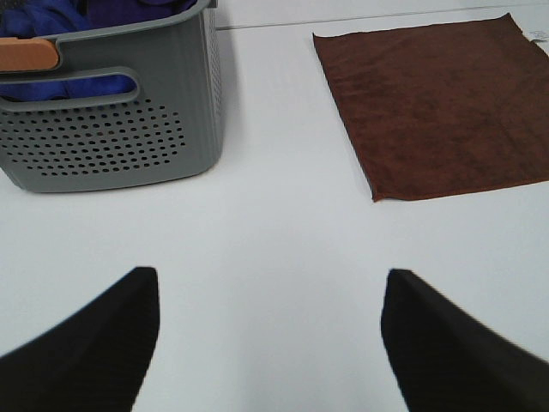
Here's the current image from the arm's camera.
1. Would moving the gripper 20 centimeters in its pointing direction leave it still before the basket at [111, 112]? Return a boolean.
True
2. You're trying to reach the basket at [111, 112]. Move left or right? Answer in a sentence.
To grasp the basket at [111, 112], the jaws have to slide left.
